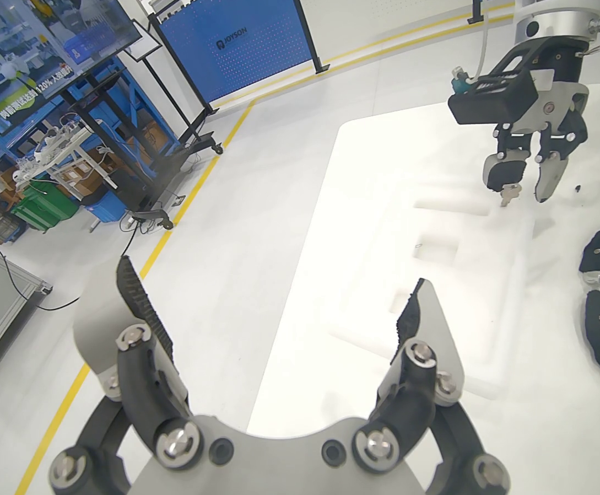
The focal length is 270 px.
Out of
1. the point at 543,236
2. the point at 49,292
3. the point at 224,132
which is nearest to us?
the point at 543,236

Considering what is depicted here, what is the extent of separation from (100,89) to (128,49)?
0.72m

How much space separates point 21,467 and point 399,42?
4142 millimetres

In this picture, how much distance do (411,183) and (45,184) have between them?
429.9 cm

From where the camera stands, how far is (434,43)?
2.29 metres

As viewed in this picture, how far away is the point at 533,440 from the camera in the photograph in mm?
229

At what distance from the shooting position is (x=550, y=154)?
287 mm

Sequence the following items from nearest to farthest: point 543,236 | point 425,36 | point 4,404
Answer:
point 543,236 < point 4,404 < point 425,36

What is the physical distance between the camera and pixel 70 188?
2522 millimetres

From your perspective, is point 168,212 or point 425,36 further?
point 425,36

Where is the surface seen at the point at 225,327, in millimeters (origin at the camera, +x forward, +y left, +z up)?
(1185, 345, -372)

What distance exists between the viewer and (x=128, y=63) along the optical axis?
243.1cm

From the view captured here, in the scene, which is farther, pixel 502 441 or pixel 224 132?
pixel 224 132

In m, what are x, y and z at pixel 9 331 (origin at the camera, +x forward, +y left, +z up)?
(1.964, 2.581, -0.732)

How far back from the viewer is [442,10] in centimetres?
232.4

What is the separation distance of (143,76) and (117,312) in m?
3.46

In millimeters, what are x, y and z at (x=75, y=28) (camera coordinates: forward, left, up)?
(1587, 1478, 1465)

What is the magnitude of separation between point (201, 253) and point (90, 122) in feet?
4.12

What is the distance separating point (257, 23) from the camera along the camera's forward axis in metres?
2.66

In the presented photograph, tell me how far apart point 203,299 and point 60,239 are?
2.92m

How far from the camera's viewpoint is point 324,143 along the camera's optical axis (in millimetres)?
1913

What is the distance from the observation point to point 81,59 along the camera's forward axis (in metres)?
1.64

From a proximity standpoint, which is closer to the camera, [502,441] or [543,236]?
[502,441]
